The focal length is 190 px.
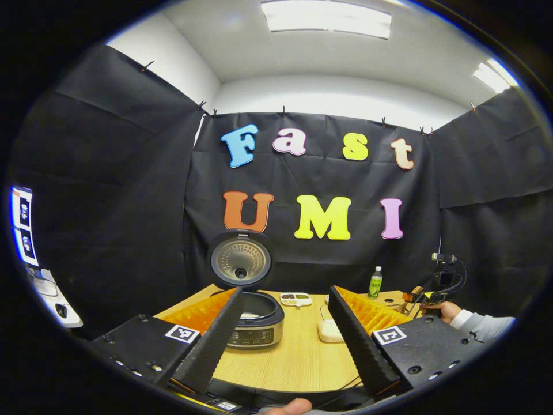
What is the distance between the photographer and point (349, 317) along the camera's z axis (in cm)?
9.2

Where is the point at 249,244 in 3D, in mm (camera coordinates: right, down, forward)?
(-85, 129, 549)

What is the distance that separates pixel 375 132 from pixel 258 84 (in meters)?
1.607

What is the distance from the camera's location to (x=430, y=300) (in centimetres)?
29.4

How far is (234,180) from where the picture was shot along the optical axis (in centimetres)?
114.5

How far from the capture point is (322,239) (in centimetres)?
105.2

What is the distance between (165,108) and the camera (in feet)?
2.577

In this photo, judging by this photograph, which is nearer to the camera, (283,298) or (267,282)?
(267,282)

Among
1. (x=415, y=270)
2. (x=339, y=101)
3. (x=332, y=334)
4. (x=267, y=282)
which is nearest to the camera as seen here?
(x=332, y=334)

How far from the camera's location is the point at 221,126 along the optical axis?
120.3cm

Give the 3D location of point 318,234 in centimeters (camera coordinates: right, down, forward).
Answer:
(24.6, 18.1, 105.9)

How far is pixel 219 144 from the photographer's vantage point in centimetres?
118.8

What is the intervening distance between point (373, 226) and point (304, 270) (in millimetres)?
525

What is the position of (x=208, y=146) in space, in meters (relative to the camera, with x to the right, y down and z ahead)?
(-0.493, -0.486, 1.175)

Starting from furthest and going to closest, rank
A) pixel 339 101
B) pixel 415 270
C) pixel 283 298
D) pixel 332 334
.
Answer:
pixel 339 101, pixel 415 270, pixel 283 298, pixel 332 334

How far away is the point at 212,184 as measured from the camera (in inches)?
44.75

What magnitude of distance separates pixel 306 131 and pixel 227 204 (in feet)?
2.498

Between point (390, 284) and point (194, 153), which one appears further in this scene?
point (194, 153)

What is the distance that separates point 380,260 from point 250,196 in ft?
3.079

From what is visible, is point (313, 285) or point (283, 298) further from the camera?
point (313, 285)

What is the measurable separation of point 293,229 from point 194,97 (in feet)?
6.181

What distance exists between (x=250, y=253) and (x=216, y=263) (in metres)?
0.118

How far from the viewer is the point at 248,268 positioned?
567 millimetres
